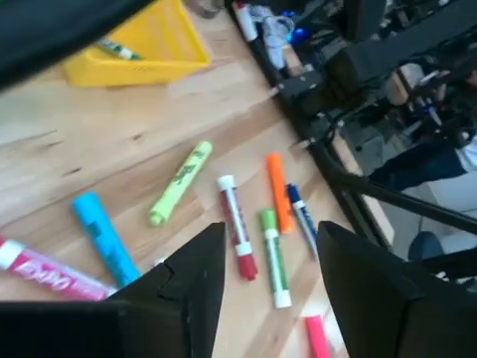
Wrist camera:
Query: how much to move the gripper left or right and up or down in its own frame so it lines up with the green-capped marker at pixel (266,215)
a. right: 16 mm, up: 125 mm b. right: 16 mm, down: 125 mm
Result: b
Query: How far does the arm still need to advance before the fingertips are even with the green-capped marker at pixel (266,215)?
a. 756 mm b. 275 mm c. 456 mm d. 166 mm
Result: b
